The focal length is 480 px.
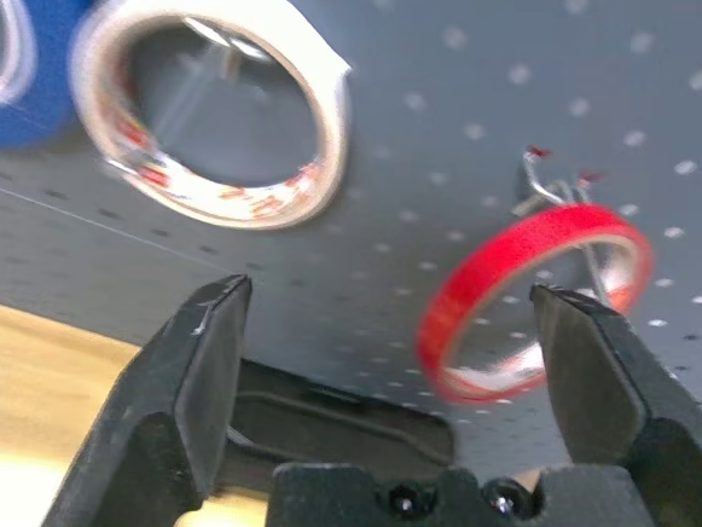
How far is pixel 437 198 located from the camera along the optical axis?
0.674 feet

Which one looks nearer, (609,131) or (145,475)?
(145,475)

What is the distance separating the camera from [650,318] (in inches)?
9.82

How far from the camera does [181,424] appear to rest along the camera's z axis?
79 millimetres

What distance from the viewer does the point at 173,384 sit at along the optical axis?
0.271 ft

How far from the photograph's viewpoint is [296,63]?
0.149m

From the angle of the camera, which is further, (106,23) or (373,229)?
(373,229)

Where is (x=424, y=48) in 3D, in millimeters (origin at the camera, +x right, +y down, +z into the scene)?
(24, -71, 158)

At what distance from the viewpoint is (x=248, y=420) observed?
1.036 feet

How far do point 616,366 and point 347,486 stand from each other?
2.25 inches

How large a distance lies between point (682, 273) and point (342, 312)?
0.565ft

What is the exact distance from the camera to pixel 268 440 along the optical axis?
31.4 cm

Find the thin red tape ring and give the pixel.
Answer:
(529, 296)

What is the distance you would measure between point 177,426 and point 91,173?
0.590 ft

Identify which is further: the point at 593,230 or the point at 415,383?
the point at 415,383

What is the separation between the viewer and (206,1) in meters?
0.141

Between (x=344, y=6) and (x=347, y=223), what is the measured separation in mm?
95

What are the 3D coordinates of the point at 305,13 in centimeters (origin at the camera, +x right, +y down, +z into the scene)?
(-1.5, -8.0, 15.3)
